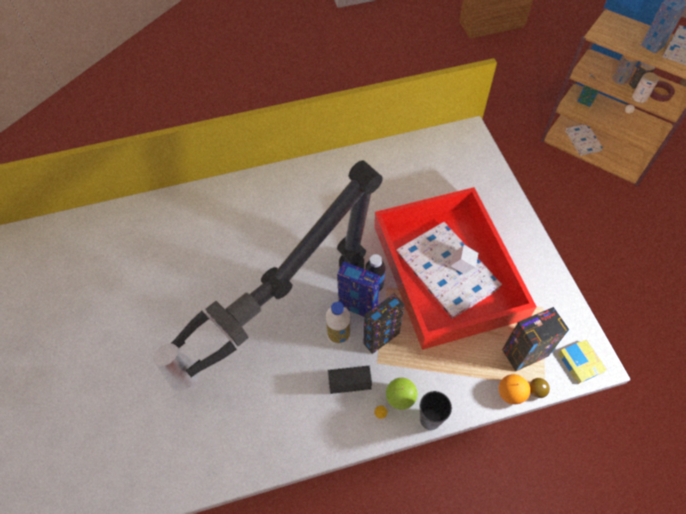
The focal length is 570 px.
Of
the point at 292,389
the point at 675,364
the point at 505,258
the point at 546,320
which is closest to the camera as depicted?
the point at 546,320

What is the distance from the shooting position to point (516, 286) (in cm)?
149.9

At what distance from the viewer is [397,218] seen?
163.9 cm

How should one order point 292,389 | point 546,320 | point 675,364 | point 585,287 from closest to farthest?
point 546,320, point 292,389, point 675,364, point 585,287

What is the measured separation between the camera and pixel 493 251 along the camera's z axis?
159.1 cm

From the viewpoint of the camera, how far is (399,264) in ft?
4.962

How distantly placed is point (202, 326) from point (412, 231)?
641mm

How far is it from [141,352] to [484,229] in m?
0.984

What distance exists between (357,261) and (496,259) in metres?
0.393

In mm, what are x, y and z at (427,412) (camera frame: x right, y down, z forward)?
(204, 375, 1378)

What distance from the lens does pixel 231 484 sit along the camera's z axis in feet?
4.283

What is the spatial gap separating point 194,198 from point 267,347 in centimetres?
54.8

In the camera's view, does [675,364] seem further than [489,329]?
Yes

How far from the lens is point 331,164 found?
179.4cm

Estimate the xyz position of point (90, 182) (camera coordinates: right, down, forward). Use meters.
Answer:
(-0.729, -0.217, 1.652)

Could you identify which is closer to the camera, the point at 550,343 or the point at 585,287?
the point at 550,343

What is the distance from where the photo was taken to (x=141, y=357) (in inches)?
57.86

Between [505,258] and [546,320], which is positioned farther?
[505,258]

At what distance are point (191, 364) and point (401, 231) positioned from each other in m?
0.697

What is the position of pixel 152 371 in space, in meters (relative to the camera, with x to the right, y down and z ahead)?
(-0.484, 0.290, 1.450)

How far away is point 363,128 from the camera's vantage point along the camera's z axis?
1.785 meters

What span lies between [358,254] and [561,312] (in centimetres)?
55.7

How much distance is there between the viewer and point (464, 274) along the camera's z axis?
5.097ft
